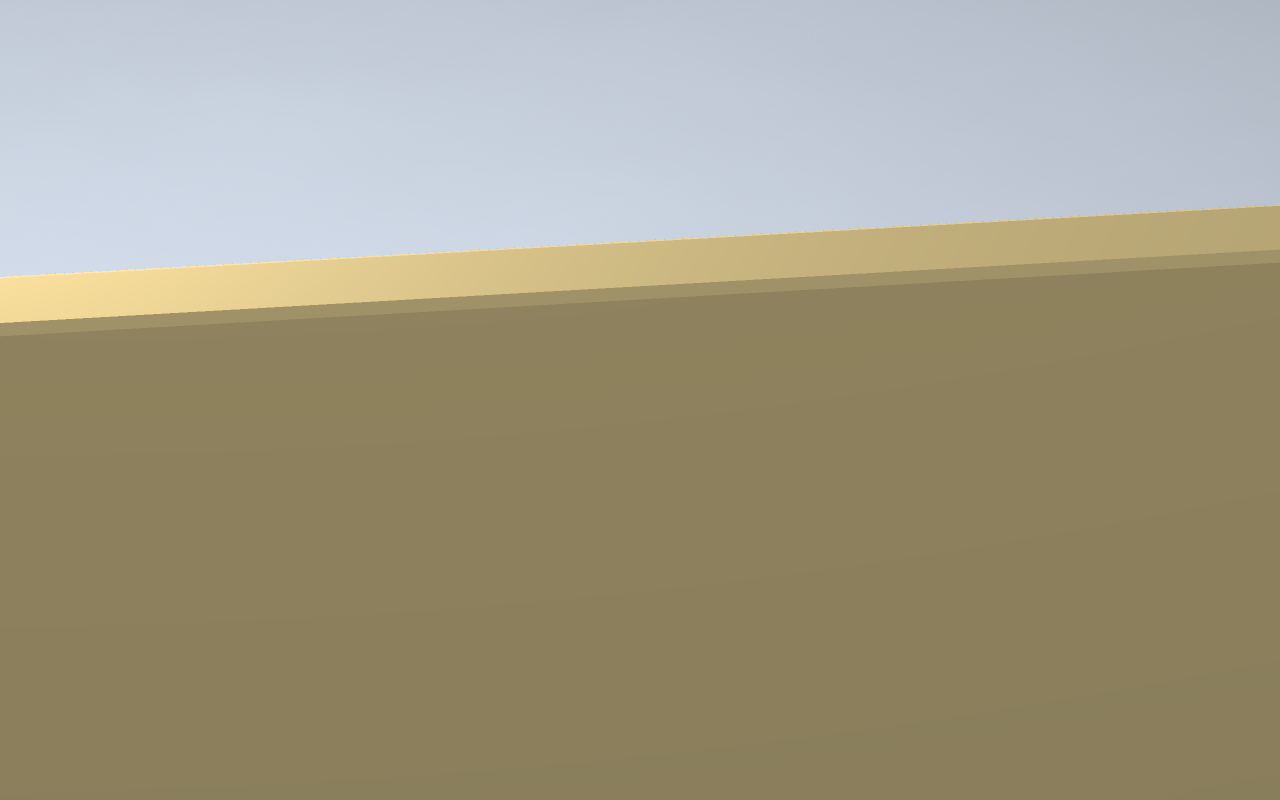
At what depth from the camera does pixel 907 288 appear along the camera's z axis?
0.446 meters

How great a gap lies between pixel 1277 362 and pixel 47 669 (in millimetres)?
148

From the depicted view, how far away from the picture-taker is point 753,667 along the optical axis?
50.3cm

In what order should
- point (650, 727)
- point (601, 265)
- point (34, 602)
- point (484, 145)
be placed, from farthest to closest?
1. point (484, 145)
2. point (650, 727)
3. point (34, 602)
4. point (601, 265)

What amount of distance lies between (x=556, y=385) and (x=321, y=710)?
0.226 feet

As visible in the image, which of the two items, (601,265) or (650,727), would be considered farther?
(650,727)

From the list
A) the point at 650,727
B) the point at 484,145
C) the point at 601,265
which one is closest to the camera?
the point at 601,265

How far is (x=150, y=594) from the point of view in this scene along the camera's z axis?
48.0cm

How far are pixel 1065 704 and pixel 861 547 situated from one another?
0.152ft

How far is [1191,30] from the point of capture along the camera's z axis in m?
1.044

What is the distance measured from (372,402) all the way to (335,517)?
0.072 ft

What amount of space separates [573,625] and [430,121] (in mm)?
521

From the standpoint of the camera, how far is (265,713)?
502 mm

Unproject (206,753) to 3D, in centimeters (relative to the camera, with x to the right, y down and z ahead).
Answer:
(-5.3, 4.3, 50.8)

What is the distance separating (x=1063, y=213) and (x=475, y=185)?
0.136 metres

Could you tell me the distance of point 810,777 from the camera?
1.723ft

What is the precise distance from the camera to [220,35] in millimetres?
1056

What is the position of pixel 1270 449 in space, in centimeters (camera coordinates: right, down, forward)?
(7.2, 0.6, 47.6)

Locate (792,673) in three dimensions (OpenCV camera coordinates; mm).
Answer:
(19, 33, 505)

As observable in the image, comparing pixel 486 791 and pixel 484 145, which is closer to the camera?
pixel 486 791

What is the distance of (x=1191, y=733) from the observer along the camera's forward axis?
1.721 ft

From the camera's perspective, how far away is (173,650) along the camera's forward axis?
1.606 feet

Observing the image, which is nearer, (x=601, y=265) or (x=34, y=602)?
(x=601, y=265)
